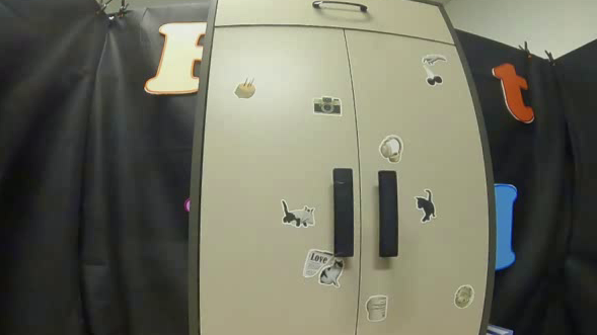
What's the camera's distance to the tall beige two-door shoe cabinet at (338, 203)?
Roughly 18.5 inches.
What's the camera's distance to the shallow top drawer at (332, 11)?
Roughly 23.6 inches.
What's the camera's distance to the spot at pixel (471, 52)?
Roughly 36.9 inches.
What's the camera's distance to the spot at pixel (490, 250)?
Roughly 19.0 inches.
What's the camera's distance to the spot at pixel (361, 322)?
Roughly 17.4 inches.
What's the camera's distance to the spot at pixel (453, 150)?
Roughly 20.7 inches.
